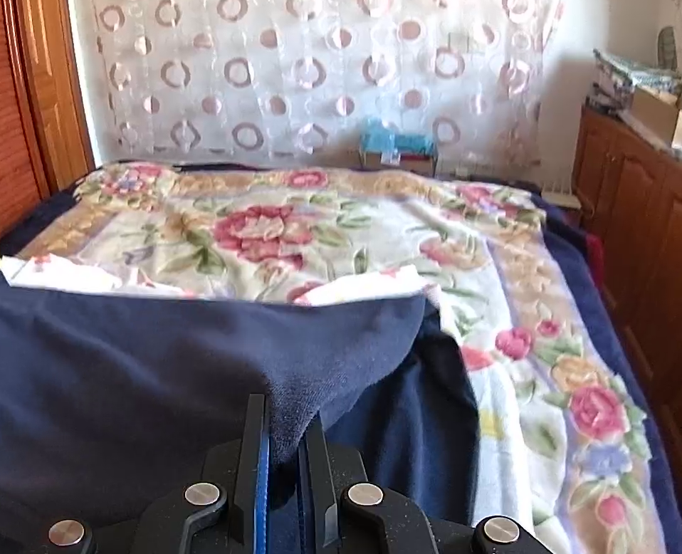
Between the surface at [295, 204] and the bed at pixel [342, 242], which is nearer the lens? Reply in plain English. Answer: The bed at pixel [342, 242] is closer.
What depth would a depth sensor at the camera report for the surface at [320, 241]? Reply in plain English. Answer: Maybe 102.7cm.
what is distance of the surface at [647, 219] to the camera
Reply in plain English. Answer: It's about 124.0cm away.
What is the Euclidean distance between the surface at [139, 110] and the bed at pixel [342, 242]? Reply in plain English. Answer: ~152.3cm
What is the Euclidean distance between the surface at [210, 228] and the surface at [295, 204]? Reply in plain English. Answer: About 24.4cm apart.
